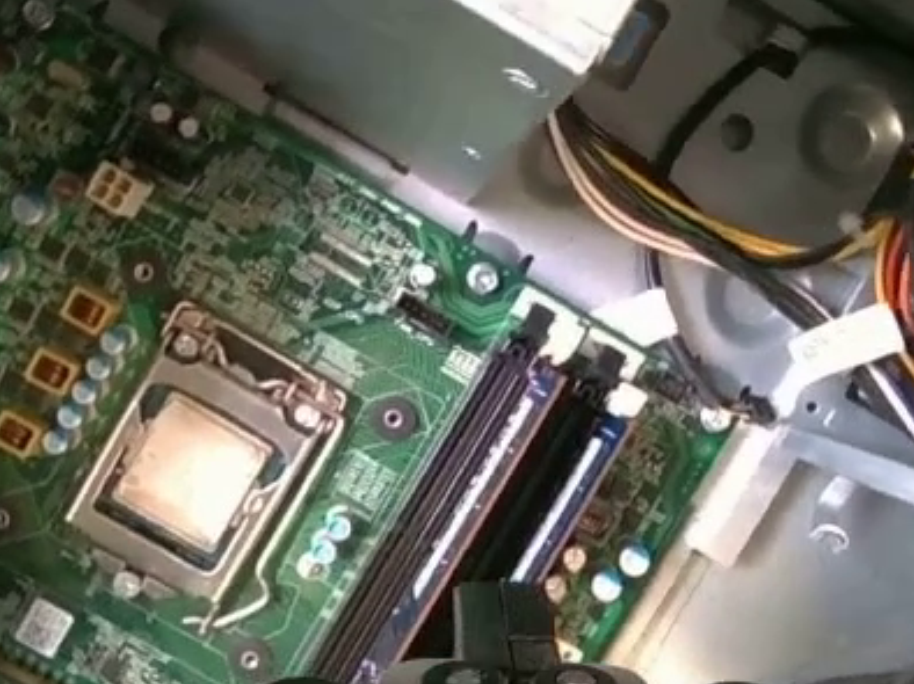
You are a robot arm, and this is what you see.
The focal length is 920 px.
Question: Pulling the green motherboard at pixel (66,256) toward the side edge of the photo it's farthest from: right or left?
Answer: right

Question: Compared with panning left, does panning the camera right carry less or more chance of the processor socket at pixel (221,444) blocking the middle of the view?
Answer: less

